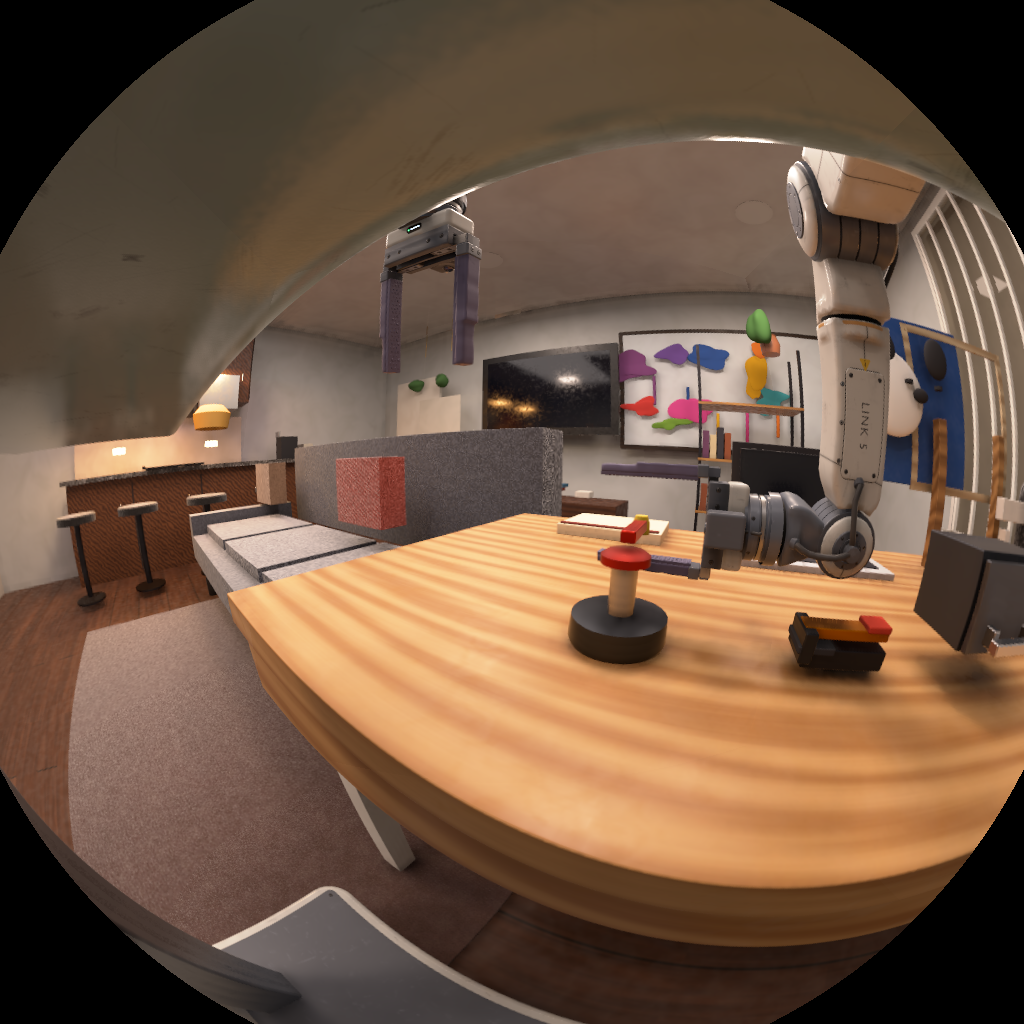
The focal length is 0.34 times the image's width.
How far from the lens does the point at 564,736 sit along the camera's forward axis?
19.0 cm

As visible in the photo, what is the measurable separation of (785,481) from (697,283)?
302.5 cm

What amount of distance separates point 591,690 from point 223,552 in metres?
2.000

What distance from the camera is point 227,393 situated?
100.00 inches

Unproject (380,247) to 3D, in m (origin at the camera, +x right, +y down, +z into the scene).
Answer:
(-1.071, -2.153, 2.091)

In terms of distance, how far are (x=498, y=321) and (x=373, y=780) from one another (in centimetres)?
444.5

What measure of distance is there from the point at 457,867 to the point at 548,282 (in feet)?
12.923

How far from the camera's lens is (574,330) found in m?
3.368

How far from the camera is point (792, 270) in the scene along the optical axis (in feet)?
5.644

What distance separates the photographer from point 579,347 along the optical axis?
3.091 m

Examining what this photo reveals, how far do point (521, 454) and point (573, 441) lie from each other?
7.773 ft

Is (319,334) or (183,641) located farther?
(319,334)

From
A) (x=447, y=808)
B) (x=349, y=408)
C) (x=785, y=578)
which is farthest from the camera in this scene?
(x=349, y=408)

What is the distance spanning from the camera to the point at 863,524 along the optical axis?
18.7cm

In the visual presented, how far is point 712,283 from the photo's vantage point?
2385 mm

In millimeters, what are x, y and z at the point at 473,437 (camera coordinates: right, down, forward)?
(-165, -320, 1455)

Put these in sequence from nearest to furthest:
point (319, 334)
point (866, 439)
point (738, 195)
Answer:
point (866, 439) → point (738, 195) → point (319, 334)

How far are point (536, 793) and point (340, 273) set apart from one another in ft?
11.891

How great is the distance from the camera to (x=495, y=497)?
56.53 inches

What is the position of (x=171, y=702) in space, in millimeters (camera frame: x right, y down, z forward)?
(-1396, 781, 755)

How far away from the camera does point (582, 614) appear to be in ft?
1.022

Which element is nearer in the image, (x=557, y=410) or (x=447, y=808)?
(x=447, y=808)

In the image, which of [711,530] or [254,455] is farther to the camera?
[254,455]
